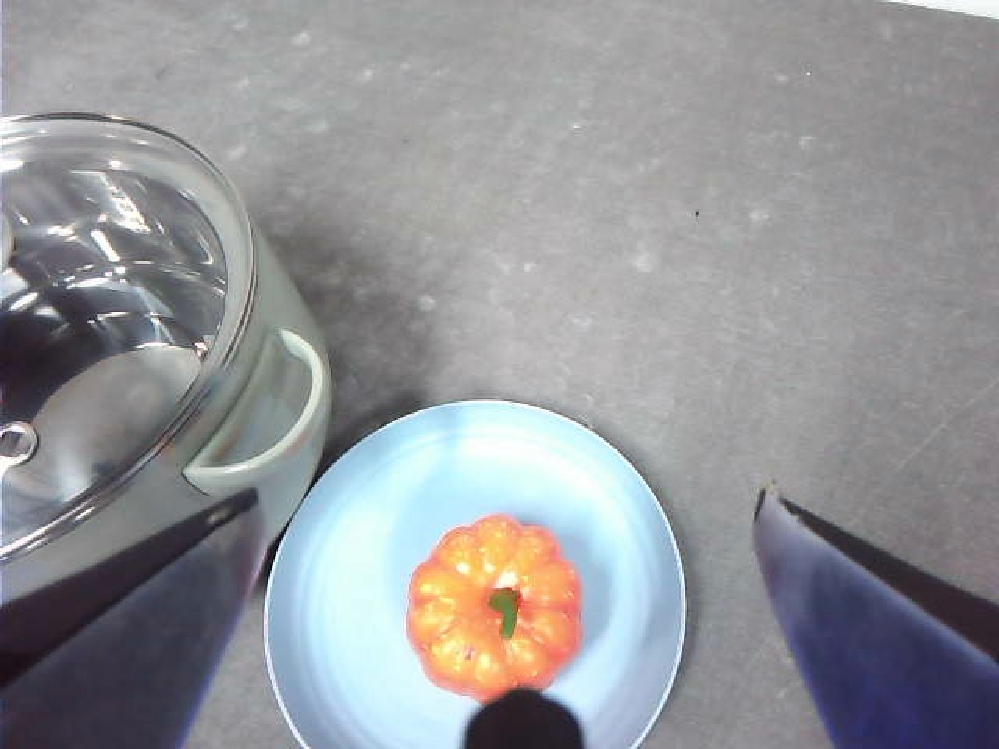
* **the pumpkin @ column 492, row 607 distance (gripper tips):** 182 mm.
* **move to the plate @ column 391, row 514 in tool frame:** 65 mm left, 137 mm down, 213 mm forward.
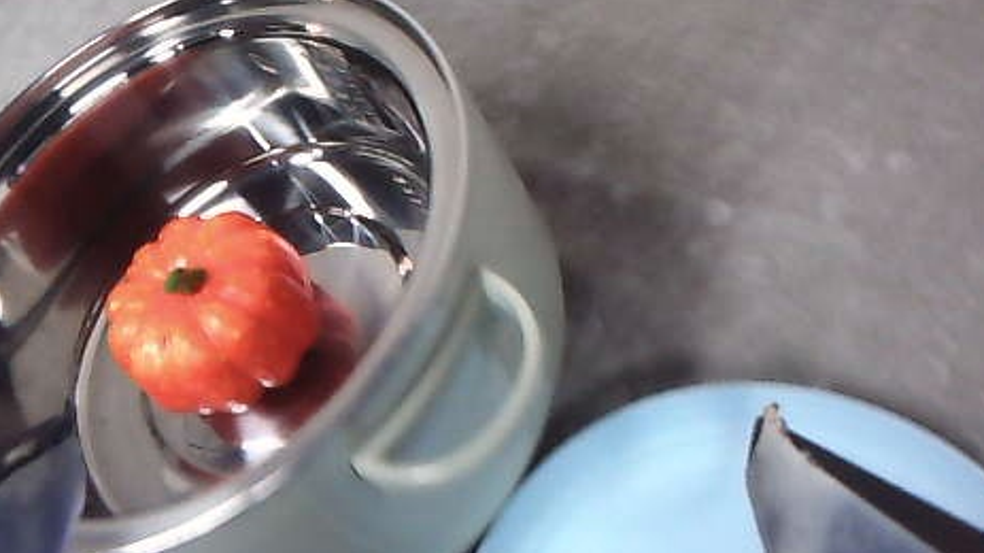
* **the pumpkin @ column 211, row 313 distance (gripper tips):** 230 mm.
